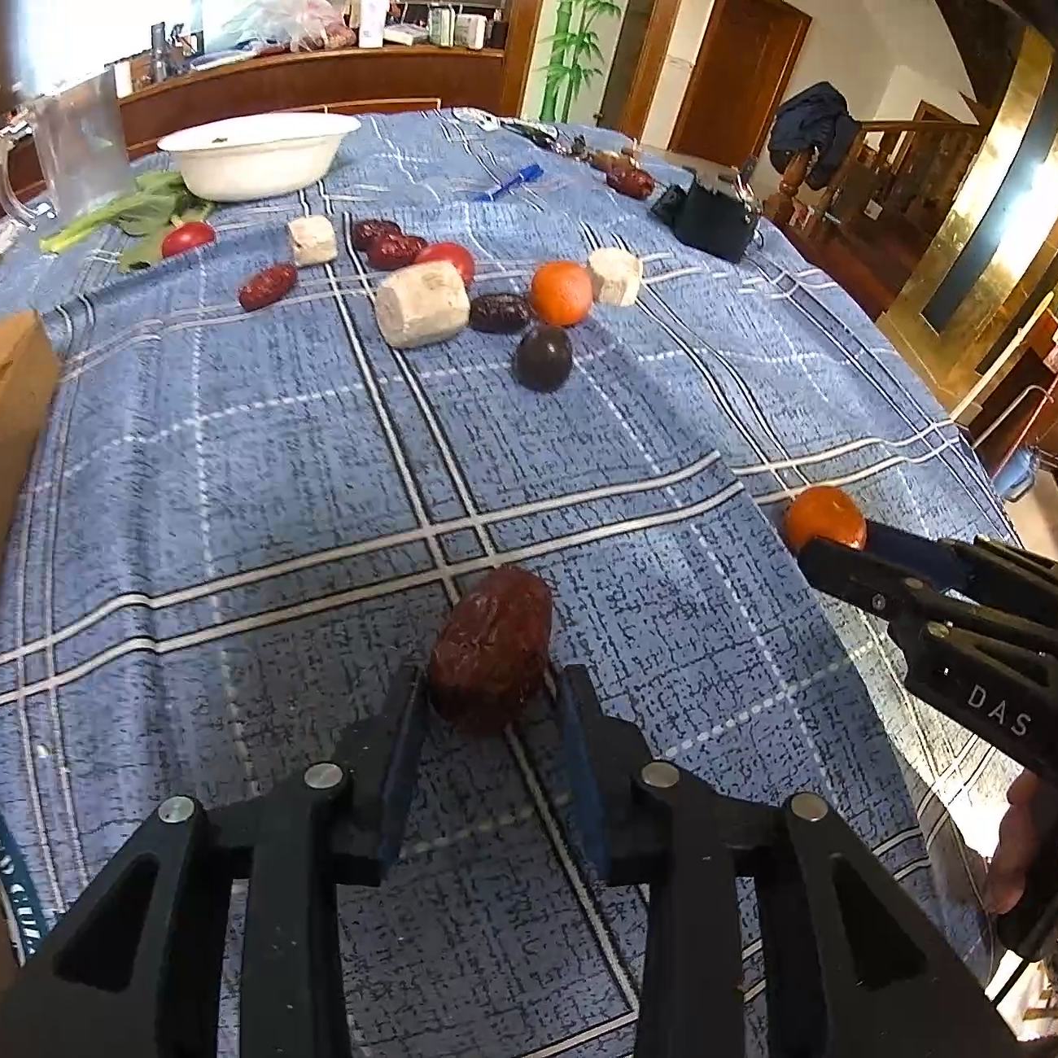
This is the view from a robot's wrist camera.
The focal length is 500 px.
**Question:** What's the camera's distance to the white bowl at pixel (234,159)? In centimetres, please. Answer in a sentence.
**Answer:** The distance from the camera to the white bowl at pixel (234,159) is 21.7cm.

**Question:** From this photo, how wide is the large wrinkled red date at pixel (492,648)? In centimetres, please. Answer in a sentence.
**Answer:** The width across the large wrinkled red date at pixel (492,648) works out to 2.6cm.

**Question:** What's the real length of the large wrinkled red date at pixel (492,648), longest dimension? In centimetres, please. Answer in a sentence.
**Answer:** Lengthwise, the large wrinkled red date at pixel (492,648) comes in at around 4.3cm.

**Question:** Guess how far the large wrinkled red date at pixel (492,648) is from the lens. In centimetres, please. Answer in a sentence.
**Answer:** The large wrinkled red date at pixel (492,648) appears at a camera distance of 11.2cm.

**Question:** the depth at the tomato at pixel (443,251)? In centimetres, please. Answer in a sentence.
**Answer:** The tomato at pixel (443,251) appears at a camera distance of 20.2cm.

